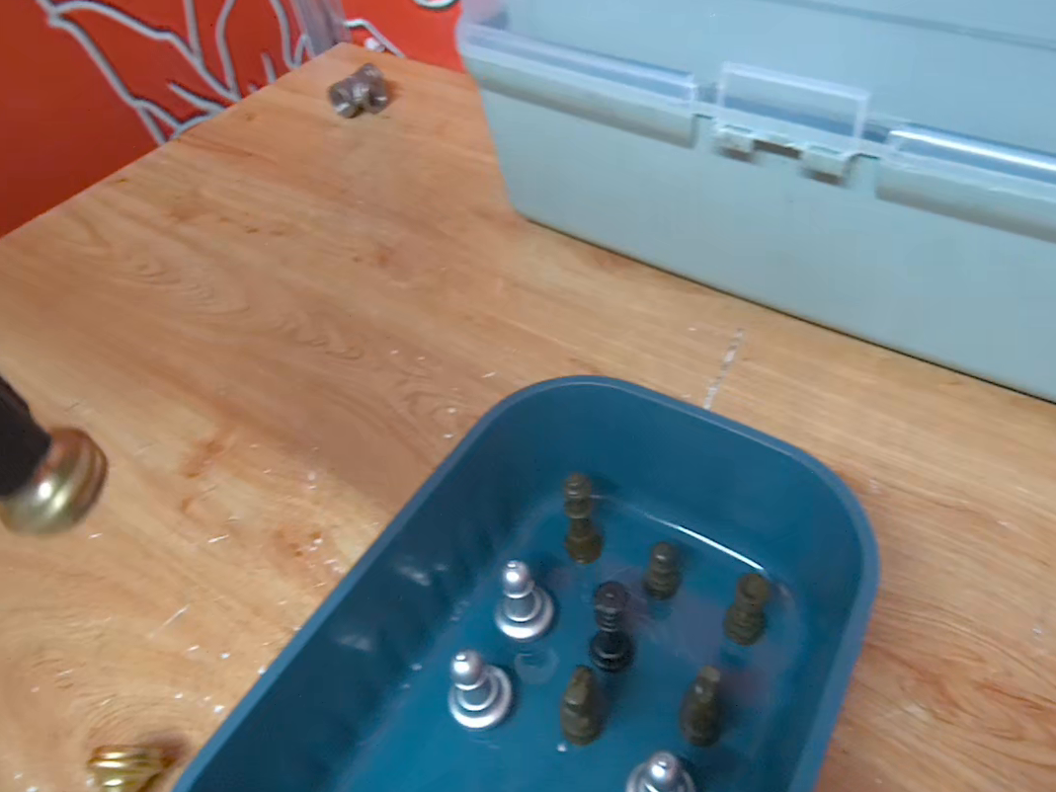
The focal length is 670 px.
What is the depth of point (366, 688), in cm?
26.1
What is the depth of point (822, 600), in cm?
26.9
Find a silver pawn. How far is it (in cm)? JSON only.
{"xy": [479, 685], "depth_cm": 25.7}
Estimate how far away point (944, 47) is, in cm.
27.9
